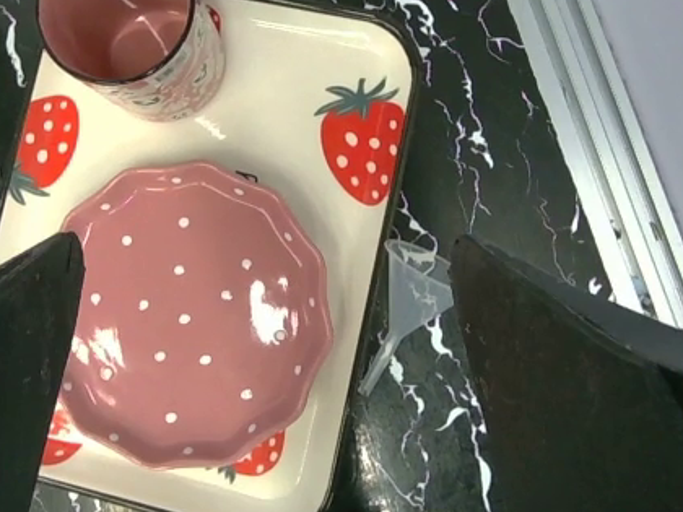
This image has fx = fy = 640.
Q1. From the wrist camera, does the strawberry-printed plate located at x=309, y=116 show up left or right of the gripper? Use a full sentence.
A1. Relative to my fingers, the strawberry-printed plate located at x=309, y=116 is on my right.

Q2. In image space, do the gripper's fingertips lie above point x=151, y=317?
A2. Yes.

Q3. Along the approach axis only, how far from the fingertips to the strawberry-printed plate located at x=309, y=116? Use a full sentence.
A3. Looking down the gripper's axis, the fingertips are behind the strawberry-printed plate located at x=309, y=116 by 22.9 centimetres.

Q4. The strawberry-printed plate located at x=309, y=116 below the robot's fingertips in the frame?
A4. No.

